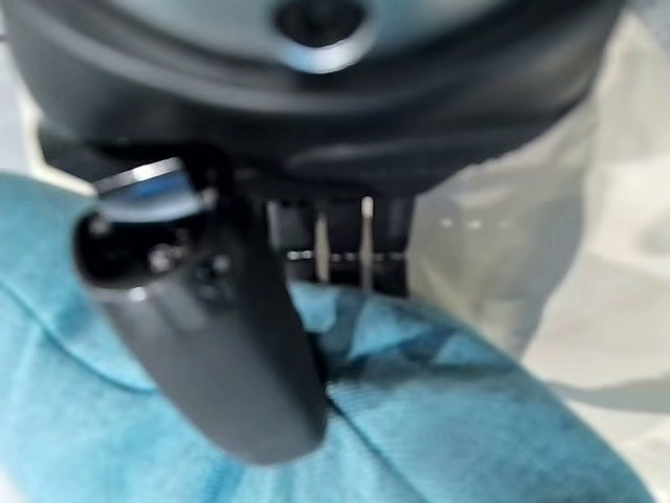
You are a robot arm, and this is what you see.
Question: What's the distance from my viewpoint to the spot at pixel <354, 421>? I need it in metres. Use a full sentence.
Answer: The spot at pixel <354, 421> has a depth from the camera of 0.083 m.

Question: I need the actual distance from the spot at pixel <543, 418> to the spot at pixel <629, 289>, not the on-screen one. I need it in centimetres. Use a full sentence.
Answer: A string stretched from the spot at pixel <543, 418> to the spot at pixel <629, 289> would measure 15.1 cm.

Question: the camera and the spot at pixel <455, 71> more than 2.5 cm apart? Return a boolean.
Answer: True

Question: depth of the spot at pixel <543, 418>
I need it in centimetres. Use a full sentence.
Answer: In camera coordinates, the spot at pixel <543, 418> has a depth of 8.3 cm.

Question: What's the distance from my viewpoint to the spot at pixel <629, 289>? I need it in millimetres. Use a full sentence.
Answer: The z-distance from the camera to the spot at pixel <629, 289> is 180 mm.

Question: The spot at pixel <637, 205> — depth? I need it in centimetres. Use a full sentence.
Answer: The estimated depth of the spot at pixel <637, 205> from the camera is 16.1 cm.

